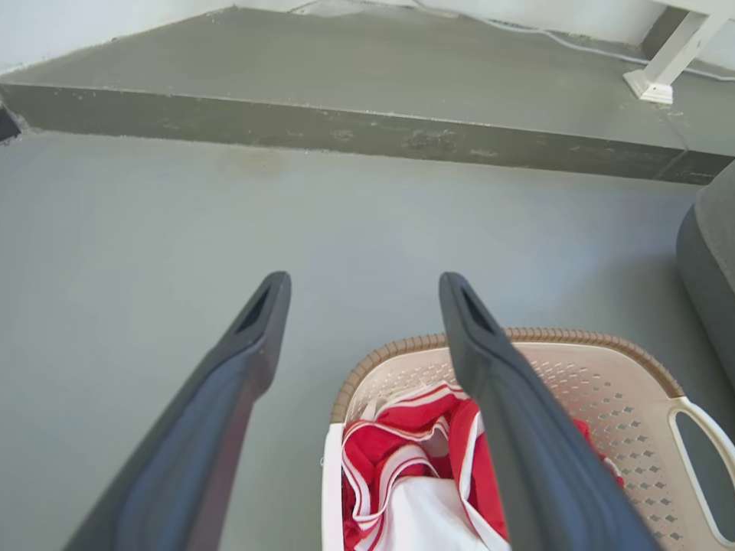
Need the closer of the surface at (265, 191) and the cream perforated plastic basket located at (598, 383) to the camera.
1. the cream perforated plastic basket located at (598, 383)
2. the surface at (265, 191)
1
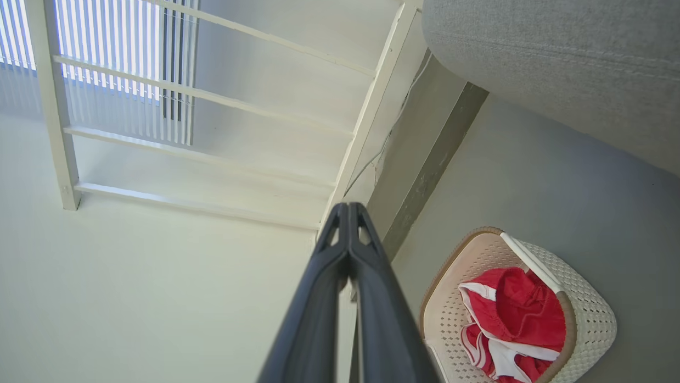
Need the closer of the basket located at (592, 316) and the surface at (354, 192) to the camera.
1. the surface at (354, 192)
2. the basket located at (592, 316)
2
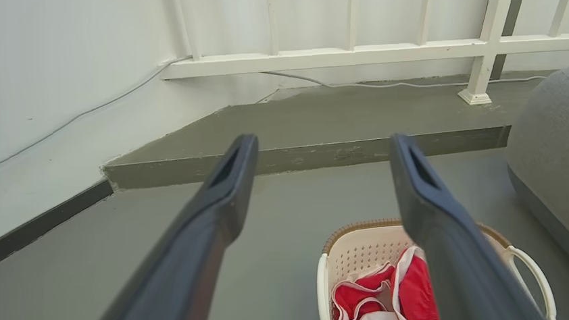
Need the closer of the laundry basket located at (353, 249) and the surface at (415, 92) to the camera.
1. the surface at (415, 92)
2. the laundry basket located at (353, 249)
2
